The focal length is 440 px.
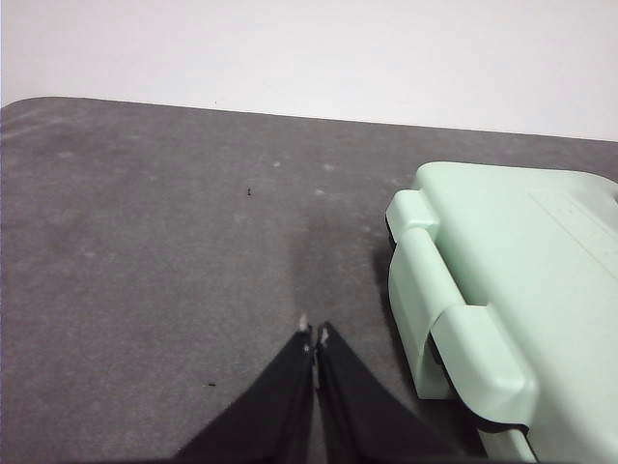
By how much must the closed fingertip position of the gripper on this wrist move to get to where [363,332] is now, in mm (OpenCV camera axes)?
(32, 40, 183)

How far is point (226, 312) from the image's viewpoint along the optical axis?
1.016 feet

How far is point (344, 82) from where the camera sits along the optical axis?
68.7 centimetres

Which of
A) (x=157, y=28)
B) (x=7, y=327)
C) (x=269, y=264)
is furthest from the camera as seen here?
(x=157, y=28)

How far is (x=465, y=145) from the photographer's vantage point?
2.172ft

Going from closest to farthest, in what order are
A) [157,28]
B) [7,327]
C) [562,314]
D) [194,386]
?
[562,314] → [194,386] → [7,327] → [157,28]

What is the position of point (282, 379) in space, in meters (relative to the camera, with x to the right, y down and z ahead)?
(-0.007, 0.030, 0.088)

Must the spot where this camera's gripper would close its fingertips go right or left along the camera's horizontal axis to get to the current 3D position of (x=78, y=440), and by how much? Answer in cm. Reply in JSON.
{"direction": "left", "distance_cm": 12.1}

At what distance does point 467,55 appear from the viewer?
0.67m

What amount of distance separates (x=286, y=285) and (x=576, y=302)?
198mm

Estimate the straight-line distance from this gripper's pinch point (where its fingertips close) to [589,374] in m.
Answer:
0.12

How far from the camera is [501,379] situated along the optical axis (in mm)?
176

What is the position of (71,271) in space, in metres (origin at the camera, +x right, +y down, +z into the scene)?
(-0.183, 0.029, 0.331)

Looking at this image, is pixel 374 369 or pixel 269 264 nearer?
pixel 374 369

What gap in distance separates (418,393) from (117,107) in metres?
0.61

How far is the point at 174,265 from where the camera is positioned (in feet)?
1.14

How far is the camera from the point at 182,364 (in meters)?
0.27

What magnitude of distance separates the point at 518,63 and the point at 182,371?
0.67m

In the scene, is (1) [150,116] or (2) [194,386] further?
(1) [150,116]

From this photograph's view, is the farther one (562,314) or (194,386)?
(194,386)

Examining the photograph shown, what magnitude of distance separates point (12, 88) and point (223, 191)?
450 millimetres

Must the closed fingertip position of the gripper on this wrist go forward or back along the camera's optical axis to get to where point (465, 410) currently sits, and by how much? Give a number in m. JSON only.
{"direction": "forward", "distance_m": 0.066}

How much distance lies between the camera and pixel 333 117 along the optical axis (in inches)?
28.13

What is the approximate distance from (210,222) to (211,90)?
352 mm

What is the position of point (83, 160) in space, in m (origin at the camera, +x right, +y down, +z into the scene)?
(-0.260, -0.080, 0.493)

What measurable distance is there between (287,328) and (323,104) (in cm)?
48.4

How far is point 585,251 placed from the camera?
0.815 ft
